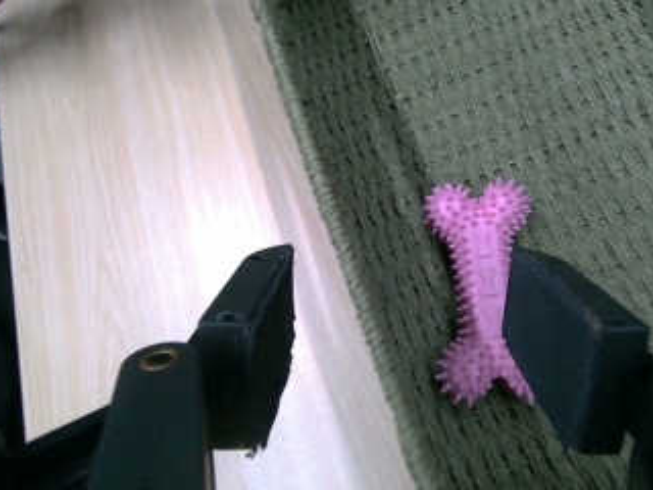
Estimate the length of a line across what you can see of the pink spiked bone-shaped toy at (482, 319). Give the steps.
Actual span ≈ 10.1 cm
Endpoints: (478, 199), (485, 395)
Span in the image = √((485 - 478)² + (395 - 199)²) = 196 px
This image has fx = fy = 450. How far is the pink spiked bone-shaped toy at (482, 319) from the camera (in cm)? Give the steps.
Distance = focal length · actual span / span in the image = 450 · 10.1 / 196 = 23.2 cm
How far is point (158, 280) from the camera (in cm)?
29.8
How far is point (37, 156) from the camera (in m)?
0.348
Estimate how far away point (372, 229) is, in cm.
27.6
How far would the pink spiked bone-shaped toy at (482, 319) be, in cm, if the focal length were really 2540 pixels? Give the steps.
Distance = focal length · actual span / span in the image = 2540 · 10.1 / 196 = 130.9 cm
